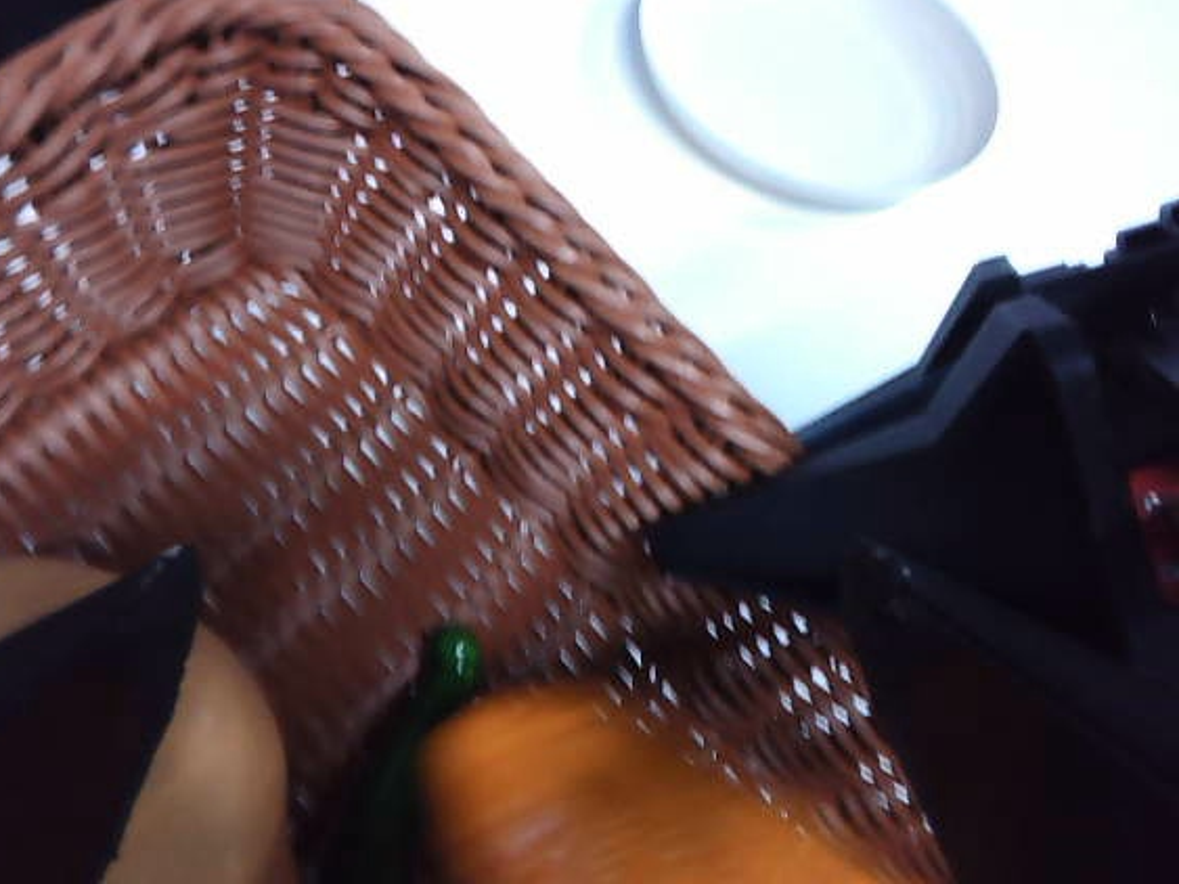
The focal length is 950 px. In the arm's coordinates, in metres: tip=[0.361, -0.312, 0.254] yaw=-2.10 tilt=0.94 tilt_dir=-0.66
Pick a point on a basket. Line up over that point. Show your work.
Basket: at (212, 281)
Where the gripper would land: (464, 707)
Gap right in the image ≈ -0.069 m
Gap up in the image ≈ 0.109 m
Image right, in the arm's axes = (cos(yaw), sin(yaw)) = (cos(-2.10), sin(-2.10)) = (-0.505, -0.863)
Image up, in the arm's axes = (-sin(yaw), cos(yaw)) = (0.863, -0.505)
Move = gap right × image right + gap up × image up = -0.069 × (-0.505, -0.863) + 0.109 × (0.863, -0.505) = (0.129, 0.005) m
Goal = tip + move = (0.361, -0.312) + (0.129, 0.005) = (0.490, -0.307) m
Length of the move = √(0.129² + 0.005²) = 0.129 m
Lined up already (within 0.02 m)? 0.129 ≥ 0.02, so no
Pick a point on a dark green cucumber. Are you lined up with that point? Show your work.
Dark green cucumber: at (380, 826)
Where the gripper would land: (464, 707)
Gap right in the image ≈ -0.014 m
Gap up in the image ≈ -0.019 m
Image right, in the arm's axes = (cos(yaw), sin(yaw)) = (cos(-2.10), sin(-2.10)) = (-0.505, -0.863)
Image up, in the arm's axes = (-sin(yaw), cos(yaw)) = (0.863, -0.505)
Move = gap right × image right + gap up × image up = -0.014 × (-0.505, -0.863) + (-0.019) × (0.863, -0.505) = (-0.009, 0.022) m
Goal = tip + move = (0.361, -0.312) + (-0.009, 0.022) = (0.352, -0.290) m
Length of the move = √((-0.009)² + 0.022²) = 0.024 m
Lined up (within 0.02 m)? 0.024 ≥ 0.02, so no
